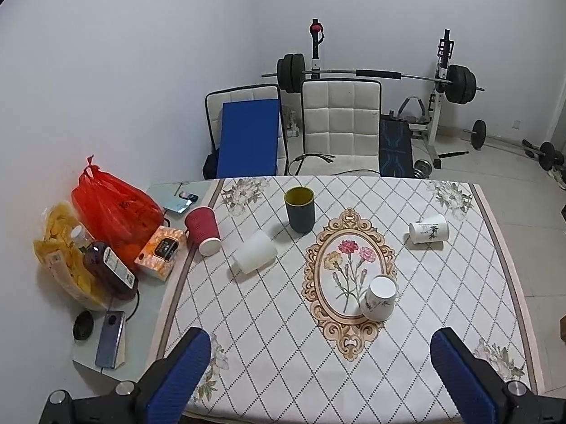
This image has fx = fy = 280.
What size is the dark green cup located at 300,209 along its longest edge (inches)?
Approximately 5.1 in.

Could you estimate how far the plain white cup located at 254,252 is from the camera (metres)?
Approximately 0.658 m.

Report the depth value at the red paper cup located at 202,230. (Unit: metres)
Approximately 0.700 m.

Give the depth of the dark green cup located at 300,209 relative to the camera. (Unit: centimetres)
Approximately 69.0 cm.

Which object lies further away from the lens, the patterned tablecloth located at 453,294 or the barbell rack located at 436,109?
The barbell rack.

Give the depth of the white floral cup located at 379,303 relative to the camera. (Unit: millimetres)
Approximately 547 mm.

